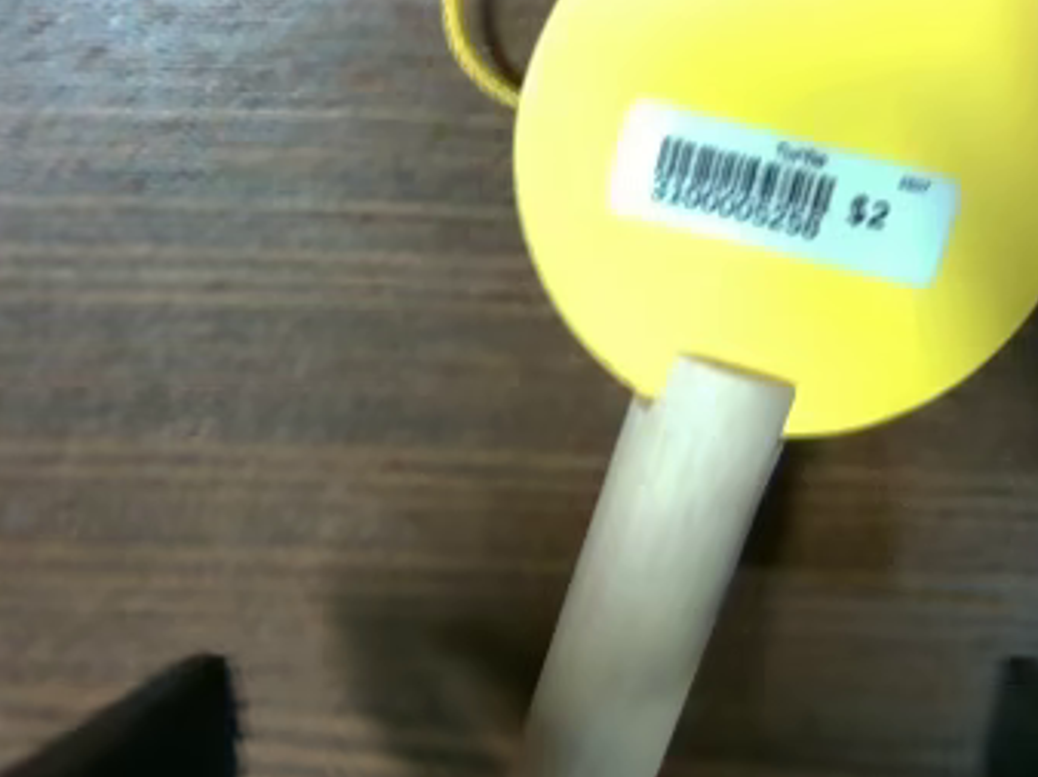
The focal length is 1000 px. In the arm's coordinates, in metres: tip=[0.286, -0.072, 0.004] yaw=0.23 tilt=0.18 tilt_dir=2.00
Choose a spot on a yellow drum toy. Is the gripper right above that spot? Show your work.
Yellow drum toy: at (803, 105)
Where the gripper would land: (612, 684)
Error right in the picture: about 0.016 m
Error up in the picture: about 0.055 m
Picture right, in the arm's axes = (cos(yaw), sin(yaw)) = (cos(0.23), sin(0.23)) = (0.974, 0.228)
Picture up, in the arm's axes = (-sin(yaw), cos(yaw)) = (-0.228, 0.974)
Move = error right * picture right + error up * picture up = 0.016 * (0.974, 0.228) + 0.055 * (-0.228, 0.974) = (0.003, 0.057) m
New position = tip + move = (0.286, -0.072) + (0.003, 0.057) = (0.289, -0.015) m
Length of the move = sqrt(0.003^2 + 0.057^2) = 0.057 m
Lined up (within 0.02 m)? 0.057 >= 0.02, so no
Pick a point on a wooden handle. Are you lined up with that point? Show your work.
Wooden handle: at (634, 628)
Where the gripper would land: (612, 684)
Error right in the picture: about 0.002 m
Error up in the picture: about 0.006 m
Picture right, in the arm's axes = (cos(yaw), sin(yaw)) = (cos(0.23), sin(0.23)) = (0.974, 0.228)
Picture up, in the arm's axes = (-sin(yaw), cos(yaw)) = (-0.228, 0.974)
Move = error right * picture right + error up * picture up = 0.002 * (0.974, 0.228) + 0.006 * (-0.228, 0.974) = (0.001, 0.006) m
New position = tip + move = (0.286, -0.072) + (0.001, 0.006) = (0.287, -0.066) m
Length of the move = sqrt(0.001^2 + 0.006^2) = 0.006 m
Lined up (within 0.02 m)? 0.006 < 0.02, so yes
